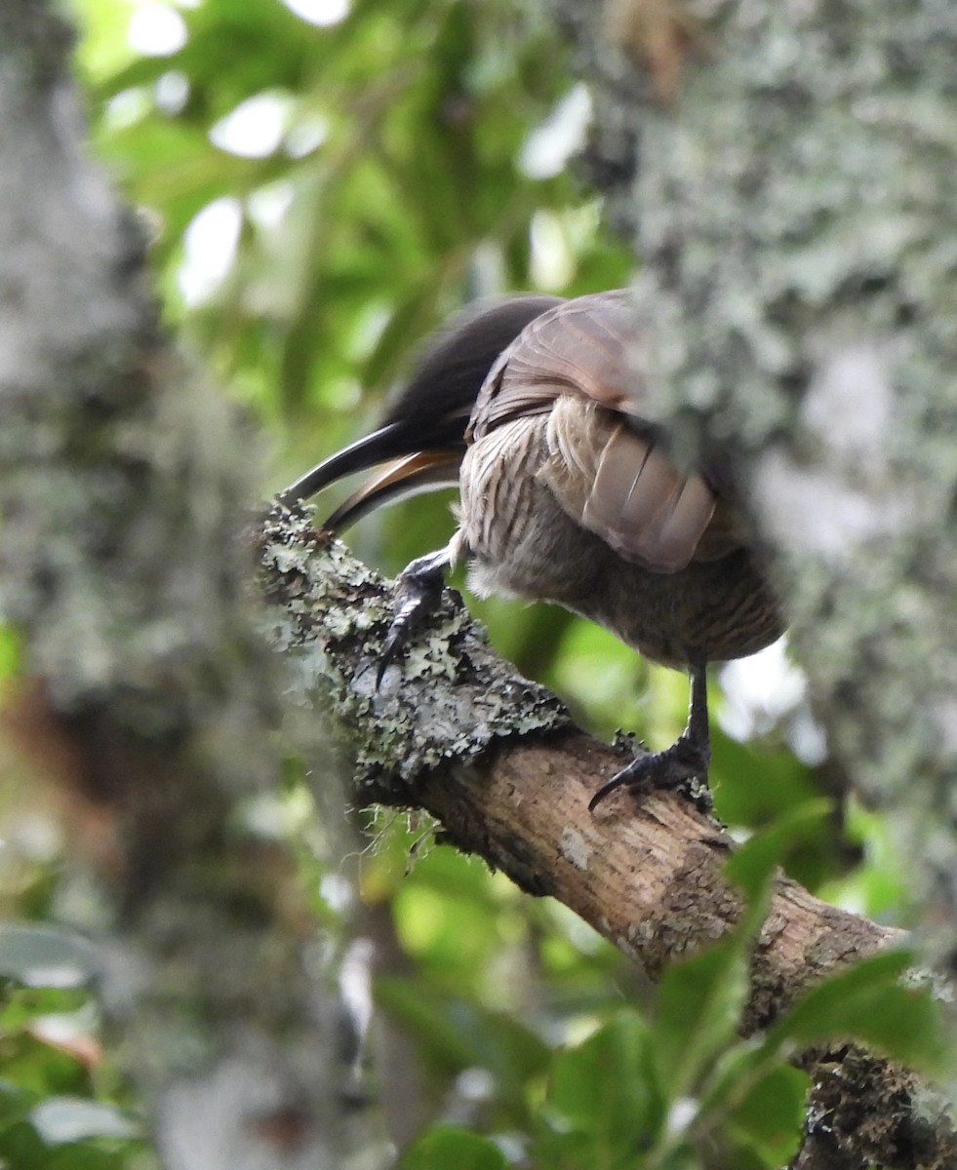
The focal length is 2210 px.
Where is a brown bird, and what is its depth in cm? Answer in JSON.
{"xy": [568, 496], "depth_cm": 57.7}
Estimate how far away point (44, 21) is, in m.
0.33
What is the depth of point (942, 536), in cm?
31.7
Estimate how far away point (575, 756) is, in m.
0.50
